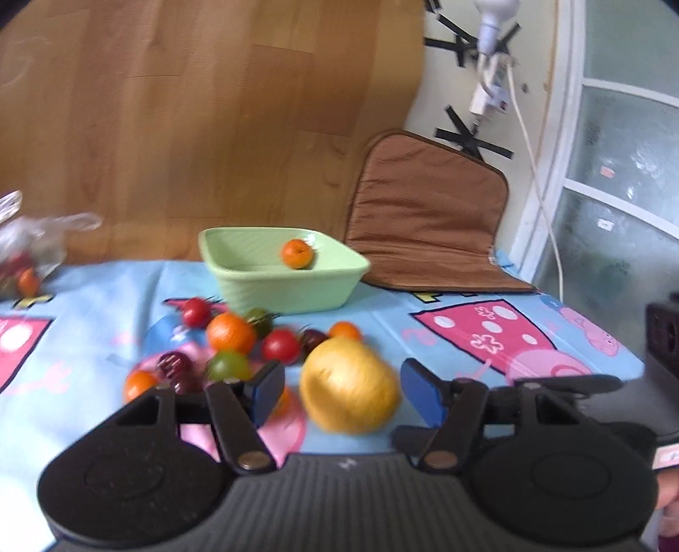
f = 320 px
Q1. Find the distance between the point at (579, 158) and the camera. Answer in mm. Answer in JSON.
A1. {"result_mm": 548}

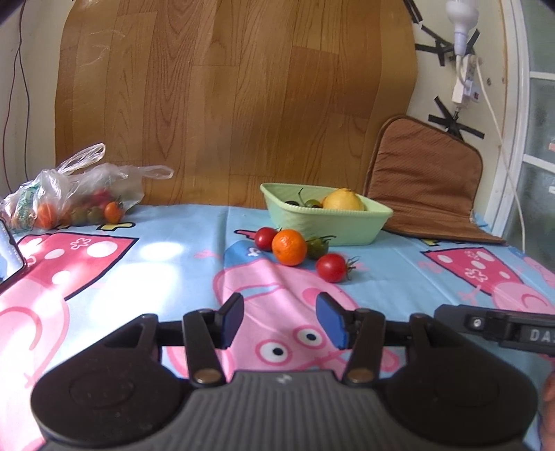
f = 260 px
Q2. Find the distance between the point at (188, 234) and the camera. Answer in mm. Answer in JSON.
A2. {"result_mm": 319}

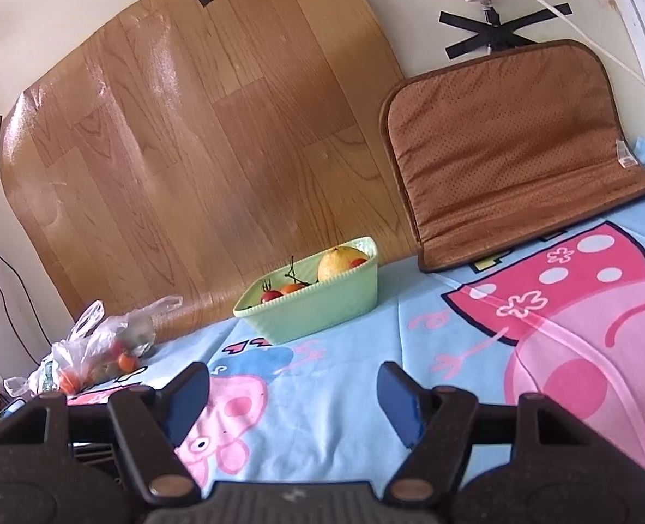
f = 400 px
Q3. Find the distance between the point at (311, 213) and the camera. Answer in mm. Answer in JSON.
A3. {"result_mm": 614}

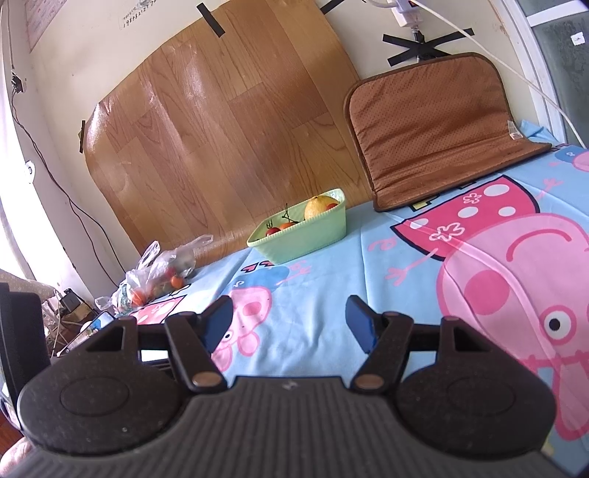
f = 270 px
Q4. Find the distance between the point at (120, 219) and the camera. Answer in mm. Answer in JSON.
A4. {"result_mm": 740}

